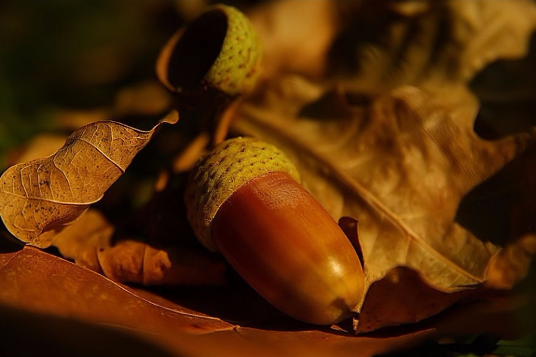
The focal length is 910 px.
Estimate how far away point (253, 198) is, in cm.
12.8
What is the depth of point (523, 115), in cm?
15.1
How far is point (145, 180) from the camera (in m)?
0.157
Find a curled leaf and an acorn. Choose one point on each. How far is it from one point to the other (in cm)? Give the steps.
Curled leaf: pixel (135, 257), depth ≈ 13.2 cm
Acorn: pixel (273, 232), depth ≈ 12.4 cm
Gap in the image plane ≈ 2.0 cm
Depth gap = 13.2 − 12.4 = 0.8 cm
Straight-line distance = √(gap in the image plane² + depth gap²) = √(2.0² + 0.8²) = 2.2 cm
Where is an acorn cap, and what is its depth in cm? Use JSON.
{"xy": [227, 179], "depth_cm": 13.0}
